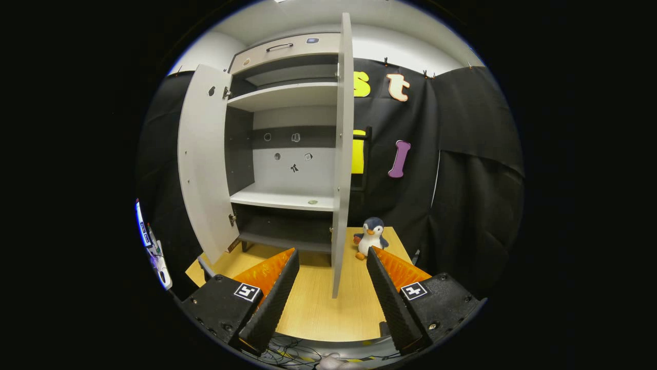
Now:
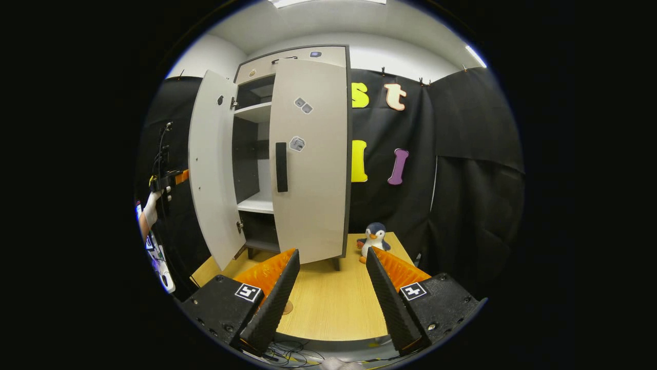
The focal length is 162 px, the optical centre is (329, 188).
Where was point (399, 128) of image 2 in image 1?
[401, 120]
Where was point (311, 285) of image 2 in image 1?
[305, 280]
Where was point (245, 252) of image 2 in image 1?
[238, 245]
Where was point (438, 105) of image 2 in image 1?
[442, 98]
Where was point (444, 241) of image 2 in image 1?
[443, 238]
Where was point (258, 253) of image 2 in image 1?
[252, 246]
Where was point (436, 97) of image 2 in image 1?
[440, 91]
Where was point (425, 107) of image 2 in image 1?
[428, 100]
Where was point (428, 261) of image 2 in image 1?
[427, 258]
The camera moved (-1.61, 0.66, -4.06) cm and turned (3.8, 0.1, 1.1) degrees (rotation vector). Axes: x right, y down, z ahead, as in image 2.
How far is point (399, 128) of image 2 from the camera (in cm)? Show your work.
In image 1: (401, 120)
Lens distortion: too large to triangulate
Estimated depth ≈ 100.9 cm
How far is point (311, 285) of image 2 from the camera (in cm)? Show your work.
In image 1: (305, 280)
Lens distortion: too large to triangulate
Estimated depth ≈ 55.5 cm
